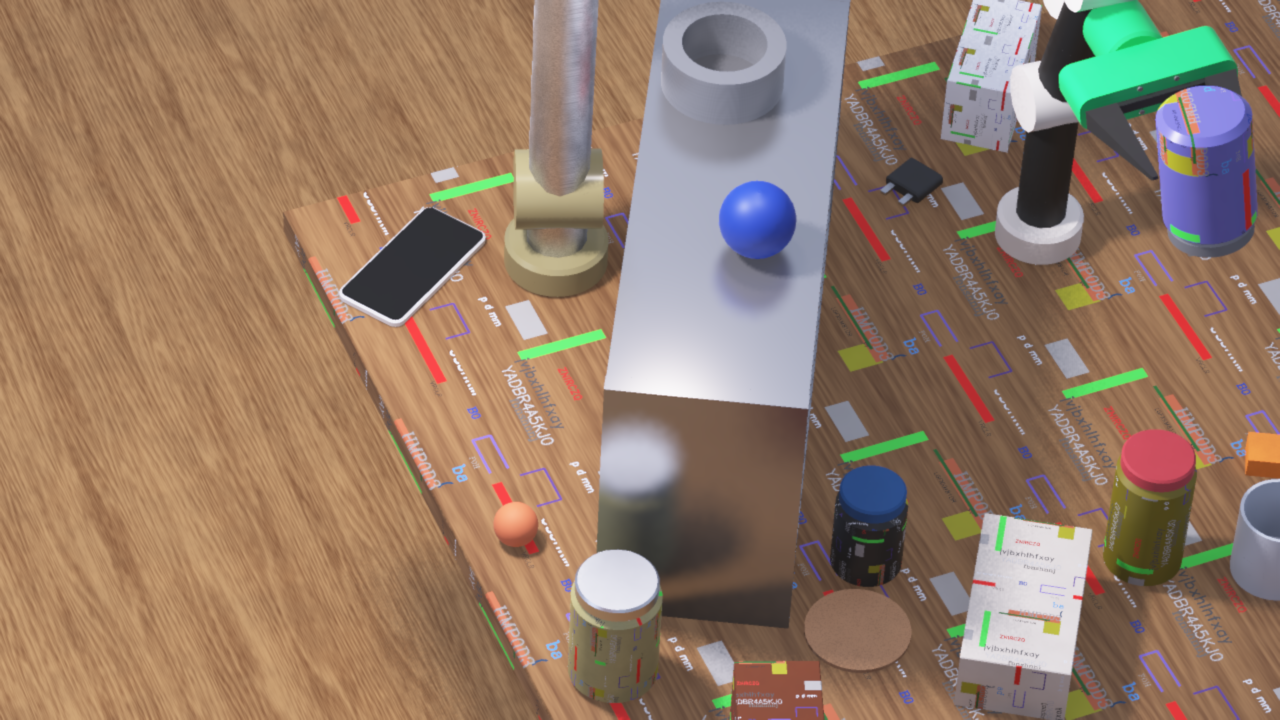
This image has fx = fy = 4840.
Q1. Estimate, in the real 3D scene, the distance from the ball at <515, 524> to the coaster at <857, 630>. Tell me briefly.
A1. About 0.31m.

Q2. Determine the distance from the box at <1023, 617> to the spot at <689, 589>. Tell me briefly.
A2. Straight line: 0.29m.

Q3. Along the viewing direction, how far away is the spot at <563, 114>? Answer in a sentence.
A3. It's 4.35m away.

Q4. What depth would a depth sensor at the camera report for the coaster at <857, 630>? Tell me briefly.
A4. Estimated at 4.23m.

Q5. Find out if the ball at <515, 524> is farther than 1.8m from the camera
(yes/no)
A5. Yes

